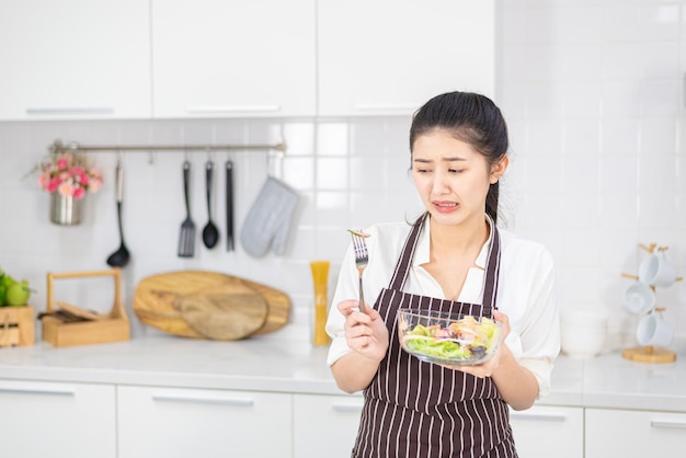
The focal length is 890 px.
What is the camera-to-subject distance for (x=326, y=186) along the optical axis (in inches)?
126

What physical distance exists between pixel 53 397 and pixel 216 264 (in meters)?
0.79

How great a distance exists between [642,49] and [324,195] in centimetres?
119

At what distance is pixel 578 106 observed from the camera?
3.02 meters

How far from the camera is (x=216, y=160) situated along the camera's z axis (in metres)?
3.29

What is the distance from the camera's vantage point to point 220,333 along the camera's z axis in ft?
10.5

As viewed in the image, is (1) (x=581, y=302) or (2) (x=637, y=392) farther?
(1) (x=581, y=302)

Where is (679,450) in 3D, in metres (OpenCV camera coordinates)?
(0.91, 0.60, 2.42)

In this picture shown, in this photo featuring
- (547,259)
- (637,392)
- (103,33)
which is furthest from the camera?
(103,33)

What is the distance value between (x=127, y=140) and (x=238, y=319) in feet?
2.62

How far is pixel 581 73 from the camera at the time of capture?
301 centimetres

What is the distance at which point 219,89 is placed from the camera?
2.86 meters

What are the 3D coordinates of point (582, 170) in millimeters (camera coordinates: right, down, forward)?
(811, -199, 3025)

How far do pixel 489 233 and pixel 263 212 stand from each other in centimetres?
145

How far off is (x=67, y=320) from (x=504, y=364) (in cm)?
195

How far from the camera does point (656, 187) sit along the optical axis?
117 inches

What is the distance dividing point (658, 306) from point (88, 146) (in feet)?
6.99

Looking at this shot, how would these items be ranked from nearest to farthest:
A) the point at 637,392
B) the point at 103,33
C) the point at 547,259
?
the point at 547,259 → the point at 637,392 → the point at 103,33

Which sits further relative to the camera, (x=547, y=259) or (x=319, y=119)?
(x=319, y=119)

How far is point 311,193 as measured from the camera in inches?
127

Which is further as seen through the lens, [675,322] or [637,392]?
[675,322]

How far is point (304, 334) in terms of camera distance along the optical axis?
3.23 metres

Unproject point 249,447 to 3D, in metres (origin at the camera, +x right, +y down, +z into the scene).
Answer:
(-0.28, 0.65, 2.66)
